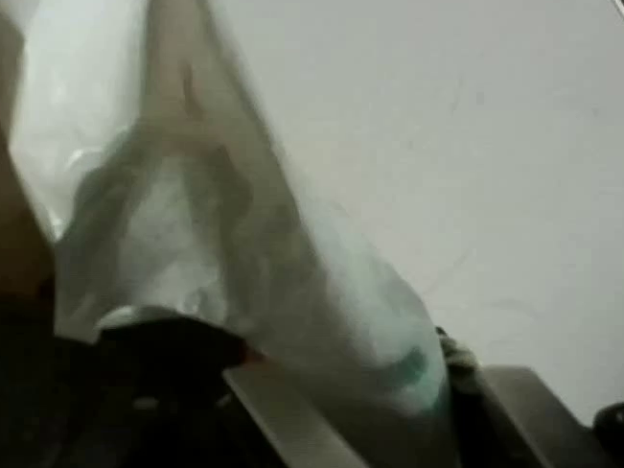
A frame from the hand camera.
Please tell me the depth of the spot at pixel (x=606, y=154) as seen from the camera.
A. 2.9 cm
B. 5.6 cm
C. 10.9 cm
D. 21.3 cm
D. 21.3 cm
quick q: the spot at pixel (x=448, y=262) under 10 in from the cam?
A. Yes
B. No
A. Yes
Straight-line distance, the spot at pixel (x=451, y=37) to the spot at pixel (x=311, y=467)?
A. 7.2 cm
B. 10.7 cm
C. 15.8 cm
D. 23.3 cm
C. 15.8 cm
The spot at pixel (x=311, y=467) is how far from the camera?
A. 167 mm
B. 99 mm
B. 99 mm
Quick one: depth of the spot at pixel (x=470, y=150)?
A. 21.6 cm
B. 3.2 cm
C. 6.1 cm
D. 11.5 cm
A. 21.6 cm
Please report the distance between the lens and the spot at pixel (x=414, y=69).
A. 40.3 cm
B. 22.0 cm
B. 22.0 cm
